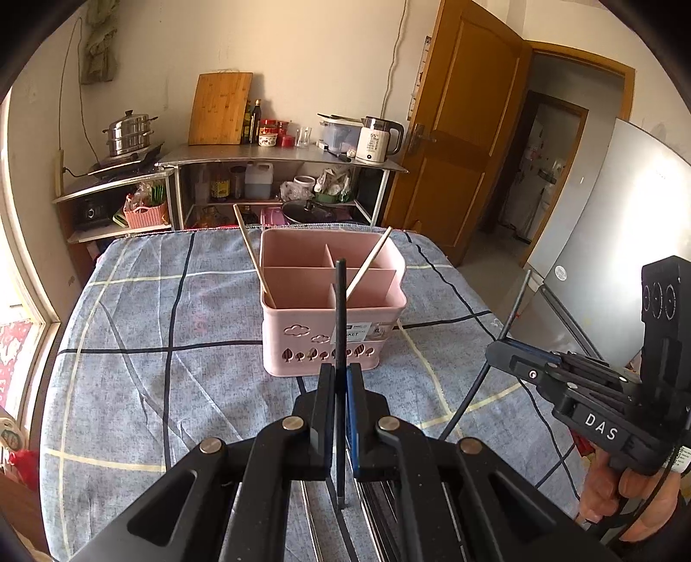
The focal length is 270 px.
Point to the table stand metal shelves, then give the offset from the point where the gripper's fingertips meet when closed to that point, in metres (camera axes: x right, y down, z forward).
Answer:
(281, 156), offset (-0.281, -0.706, 0.933)

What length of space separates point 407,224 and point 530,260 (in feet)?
6.044

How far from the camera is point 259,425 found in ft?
0.827

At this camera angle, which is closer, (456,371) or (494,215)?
(456,371)

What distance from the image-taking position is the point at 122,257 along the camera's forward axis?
1.282 ft

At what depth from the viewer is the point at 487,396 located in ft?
1.068

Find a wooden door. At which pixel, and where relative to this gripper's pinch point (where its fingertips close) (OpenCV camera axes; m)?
(458,130), offset (0.674, -1.037, 1.067)

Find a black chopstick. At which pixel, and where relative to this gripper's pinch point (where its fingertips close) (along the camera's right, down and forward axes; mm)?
(340, 303), offset (-1, -35, -12)

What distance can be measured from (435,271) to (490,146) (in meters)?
1.445

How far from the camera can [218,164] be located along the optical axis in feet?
3.946

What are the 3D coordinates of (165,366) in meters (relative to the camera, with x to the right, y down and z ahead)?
(-0.219, 0.079, 0.270)

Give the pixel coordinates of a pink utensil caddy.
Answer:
(302, 337)

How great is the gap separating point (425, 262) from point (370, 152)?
84.0cm

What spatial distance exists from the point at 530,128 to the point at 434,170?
2.217 metres

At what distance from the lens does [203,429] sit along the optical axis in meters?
0.229

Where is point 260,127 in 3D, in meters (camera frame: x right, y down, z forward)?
(-0.454, -0.968, 1.188)

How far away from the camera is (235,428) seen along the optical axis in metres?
0.242

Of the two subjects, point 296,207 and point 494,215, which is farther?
point 494,215

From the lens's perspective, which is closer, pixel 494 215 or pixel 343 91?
pixel 343 91

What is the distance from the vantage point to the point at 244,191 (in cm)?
136.7

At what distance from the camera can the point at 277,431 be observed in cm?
7.4
